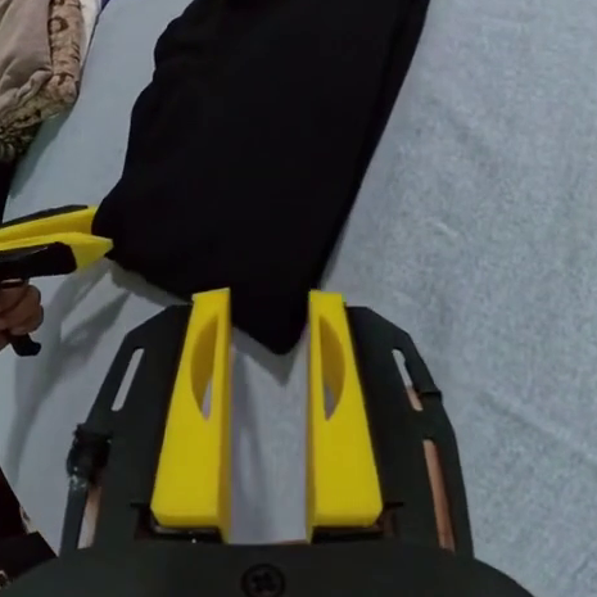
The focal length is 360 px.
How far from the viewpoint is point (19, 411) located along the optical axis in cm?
43.2

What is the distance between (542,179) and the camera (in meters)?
0.165

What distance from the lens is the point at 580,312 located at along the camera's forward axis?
149 millimetres

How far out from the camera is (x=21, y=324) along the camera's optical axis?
11.12 inches

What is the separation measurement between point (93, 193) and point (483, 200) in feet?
1.360

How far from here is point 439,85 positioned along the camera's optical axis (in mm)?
200

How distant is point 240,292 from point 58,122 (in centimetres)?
58.0

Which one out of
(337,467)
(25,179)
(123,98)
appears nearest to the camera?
(337,467)

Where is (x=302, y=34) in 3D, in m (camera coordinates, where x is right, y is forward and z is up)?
(0.006, 0.238, 0.204)

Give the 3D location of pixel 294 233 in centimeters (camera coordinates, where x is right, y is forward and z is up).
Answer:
(-0.2, 22.0, 4.0)

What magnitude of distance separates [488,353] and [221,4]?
1.265ft

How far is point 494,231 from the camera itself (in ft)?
0.575

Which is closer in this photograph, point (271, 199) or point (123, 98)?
point (271, 199)

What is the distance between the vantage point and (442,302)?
0.184 meters

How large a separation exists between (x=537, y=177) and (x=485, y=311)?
79mm

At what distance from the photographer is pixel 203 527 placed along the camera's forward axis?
2.28 inches

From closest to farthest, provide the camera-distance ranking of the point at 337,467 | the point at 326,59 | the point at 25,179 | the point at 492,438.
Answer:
the point at 337,467, the point at 492,438, the point at 326,59, the point at 25,179

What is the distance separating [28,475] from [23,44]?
0.692 metres

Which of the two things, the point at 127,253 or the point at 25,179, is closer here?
the point at 127,253

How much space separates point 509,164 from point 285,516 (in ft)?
0.821

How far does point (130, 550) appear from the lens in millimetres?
45

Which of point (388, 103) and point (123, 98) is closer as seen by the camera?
point (388, 103)

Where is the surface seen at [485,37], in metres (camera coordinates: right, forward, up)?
(0.127, 0.188, 0.173)
